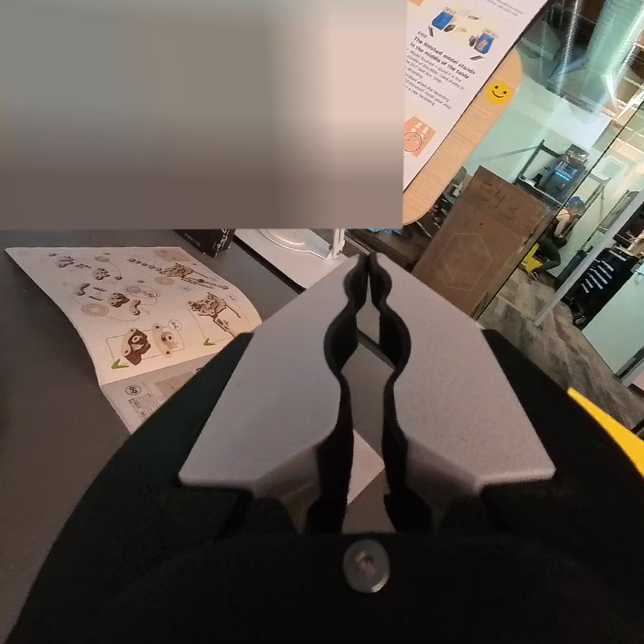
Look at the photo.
Is pixel (34,254) or is pixel (577,436) the farther one from the camera?
A: pixel (577,436)
B: pixel (34,254)
B
Find the real distance, not the image one, between pixel (578,286) and pixel (100,295).
A: 368.3 centimetres
B: 1167.5 centimetres
C: 541.0 centimetres
D: 794.8 centimetres
C
What's the range from the camera to pixel (100,295)?
A: 31.0 centimetres
B: 44.8 centimetres
A
What's the range from the camera to pixel (532,627)?
A: 4.5 centimetres
B: 9.0 centimetres
A
So how far away from us is pixel (506,484) in this picture?
A: 13.1 centimetres
B: 27.6 centimetres
C: 6.2 centimetres
C
What is the distance between the camera and pixel (513,210)?
A: 238.9 centimetres
B: 448.1 centimetres
A
